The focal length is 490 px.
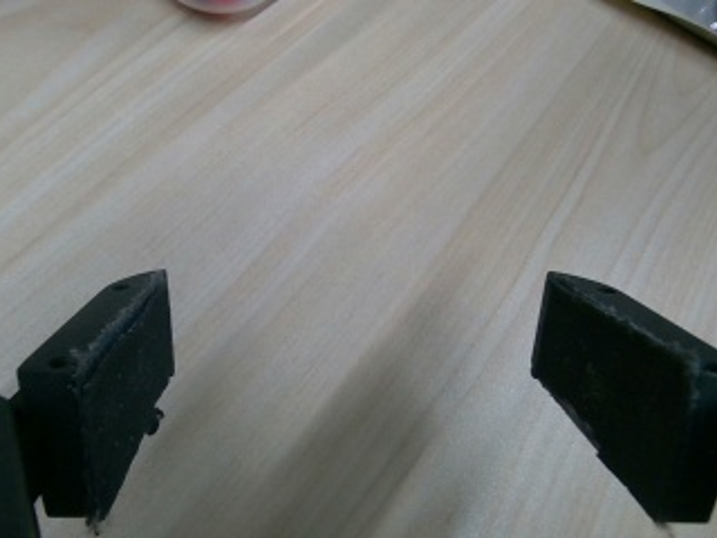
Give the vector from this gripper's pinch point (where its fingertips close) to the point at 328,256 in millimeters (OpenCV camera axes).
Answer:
(-7, -11, 25)

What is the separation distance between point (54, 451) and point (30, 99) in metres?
0.12

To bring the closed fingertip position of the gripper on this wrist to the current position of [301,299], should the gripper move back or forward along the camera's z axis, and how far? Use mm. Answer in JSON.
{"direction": "forward", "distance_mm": 19}

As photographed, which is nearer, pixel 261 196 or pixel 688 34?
pixel 261 196

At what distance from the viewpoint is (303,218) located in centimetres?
14.2

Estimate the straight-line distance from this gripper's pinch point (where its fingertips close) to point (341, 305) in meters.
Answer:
0.02

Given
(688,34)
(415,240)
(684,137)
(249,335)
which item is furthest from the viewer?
(688,34)

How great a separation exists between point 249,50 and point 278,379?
111 mm

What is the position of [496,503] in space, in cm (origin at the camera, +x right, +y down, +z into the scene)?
(3.4, 5.8, 12.4)

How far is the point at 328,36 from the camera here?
172mm

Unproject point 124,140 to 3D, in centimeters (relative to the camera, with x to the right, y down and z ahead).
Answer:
(-7.0, -3.8, 13.8)

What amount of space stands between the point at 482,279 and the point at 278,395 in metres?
0.07

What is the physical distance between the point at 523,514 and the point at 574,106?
140 millimetres

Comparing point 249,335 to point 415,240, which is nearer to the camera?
point 249,335

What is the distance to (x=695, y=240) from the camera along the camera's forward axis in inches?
6.78

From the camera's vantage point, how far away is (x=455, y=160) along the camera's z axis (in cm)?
16.3

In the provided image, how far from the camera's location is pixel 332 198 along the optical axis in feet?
0.48

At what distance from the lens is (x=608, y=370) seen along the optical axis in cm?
8.1

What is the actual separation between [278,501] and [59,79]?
0.451ft

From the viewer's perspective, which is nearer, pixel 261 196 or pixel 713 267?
pixel 261 196

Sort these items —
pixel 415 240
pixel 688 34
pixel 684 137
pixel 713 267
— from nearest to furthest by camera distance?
1. pixel 415 240
2. pixel 713 267
3. pixel 684 137
4. pixel 688 34

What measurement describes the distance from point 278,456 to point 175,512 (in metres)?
0.03

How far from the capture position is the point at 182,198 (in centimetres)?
13.6

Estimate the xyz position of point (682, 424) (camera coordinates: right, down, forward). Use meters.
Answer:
(0.043, 0.021, 0.069)

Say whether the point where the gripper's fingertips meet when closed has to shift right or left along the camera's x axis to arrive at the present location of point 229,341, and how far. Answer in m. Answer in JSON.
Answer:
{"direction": "left", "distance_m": 0.032}

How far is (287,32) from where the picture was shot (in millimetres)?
169

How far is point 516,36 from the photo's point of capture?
193 mm
